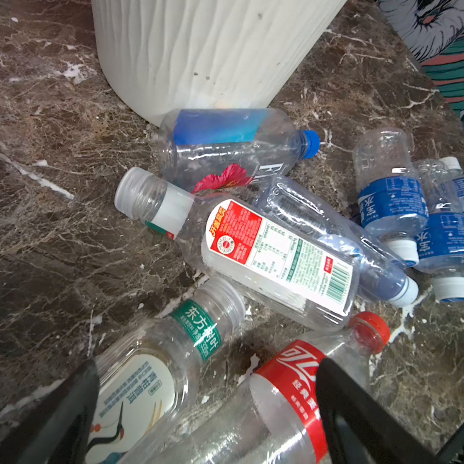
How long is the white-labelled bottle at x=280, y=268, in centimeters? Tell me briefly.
That's around 20.0 centimetres.
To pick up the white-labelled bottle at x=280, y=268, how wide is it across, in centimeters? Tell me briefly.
About 5.7 centimetres.
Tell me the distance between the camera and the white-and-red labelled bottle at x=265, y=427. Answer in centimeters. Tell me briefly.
About 16.8 centimetres from the camera.
